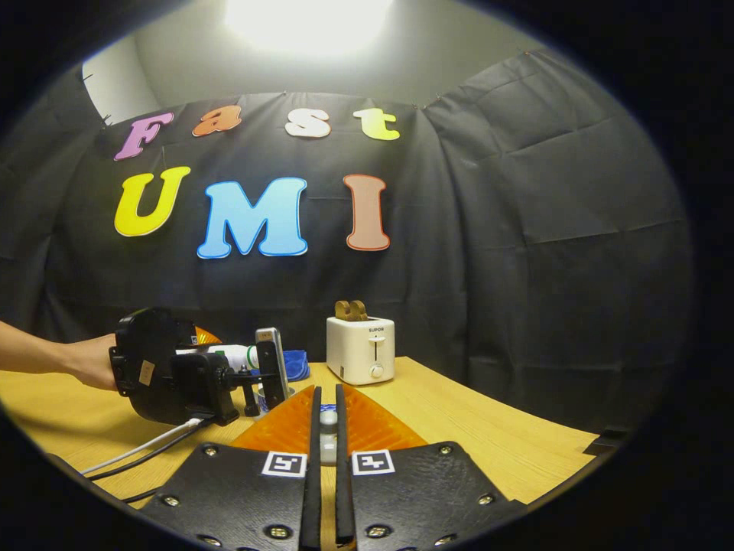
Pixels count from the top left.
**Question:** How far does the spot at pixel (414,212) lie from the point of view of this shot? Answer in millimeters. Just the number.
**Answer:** 851

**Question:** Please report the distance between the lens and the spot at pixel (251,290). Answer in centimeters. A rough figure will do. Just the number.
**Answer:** 68

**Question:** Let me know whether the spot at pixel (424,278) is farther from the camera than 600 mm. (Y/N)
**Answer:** Y

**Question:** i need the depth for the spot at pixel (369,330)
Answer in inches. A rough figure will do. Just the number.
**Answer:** 20

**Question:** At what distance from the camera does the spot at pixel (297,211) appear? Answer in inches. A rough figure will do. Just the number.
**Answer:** 30

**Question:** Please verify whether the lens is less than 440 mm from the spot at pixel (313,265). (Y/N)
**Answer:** N

